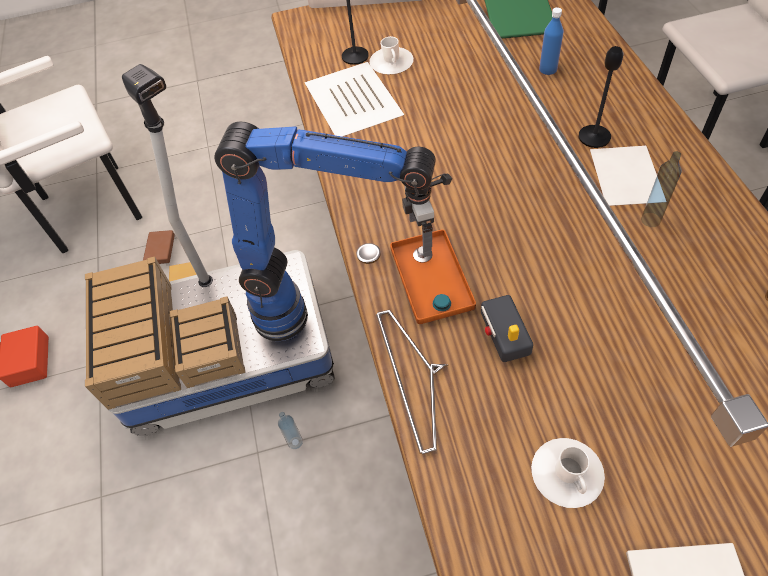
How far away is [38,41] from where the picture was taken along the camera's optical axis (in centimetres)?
425.1

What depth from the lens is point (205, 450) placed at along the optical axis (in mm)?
2541

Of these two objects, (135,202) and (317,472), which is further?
(135,202)

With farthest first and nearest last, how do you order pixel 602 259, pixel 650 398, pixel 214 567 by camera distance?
pixel 214 567 → pixel 602 259 → pixel 650 398

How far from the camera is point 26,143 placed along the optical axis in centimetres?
264.3

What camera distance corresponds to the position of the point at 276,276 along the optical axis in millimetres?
2215

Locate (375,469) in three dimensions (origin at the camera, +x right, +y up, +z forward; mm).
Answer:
(-32, -680, 2447)

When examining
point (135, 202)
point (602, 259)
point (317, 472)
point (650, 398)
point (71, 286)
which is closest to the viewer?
point (650, 398)

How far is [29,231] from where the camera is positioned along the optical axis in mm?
3282

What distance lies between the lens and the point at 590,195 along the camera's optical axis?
1360 millimetres

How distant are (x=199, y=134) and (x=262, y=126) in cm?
35.1

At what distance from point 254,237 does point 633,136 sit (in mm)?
1342

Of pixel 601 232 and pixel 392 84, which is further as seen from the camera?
pixel 392 84

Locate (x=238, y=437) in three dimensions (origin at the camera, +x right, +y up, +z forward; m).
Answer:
(-0.570, -0.586, 2.562)

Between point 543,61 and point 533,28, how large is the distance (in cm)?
26.8

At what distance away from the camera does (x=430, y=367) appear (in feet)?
5.900

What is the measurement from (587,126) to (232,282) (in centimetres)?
148.6

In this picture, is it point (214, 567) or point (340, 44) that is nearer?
point (214, 567)

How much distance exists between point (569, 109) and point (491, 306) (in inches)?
37.53

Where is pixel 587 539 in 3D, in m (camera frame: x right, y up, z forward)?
(0.474, -0.586, 1.523)

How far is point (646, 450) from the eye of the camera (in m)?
1.633

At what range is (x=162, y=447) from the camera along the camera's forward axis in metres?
2.561

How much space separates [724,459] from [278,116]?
2.845m
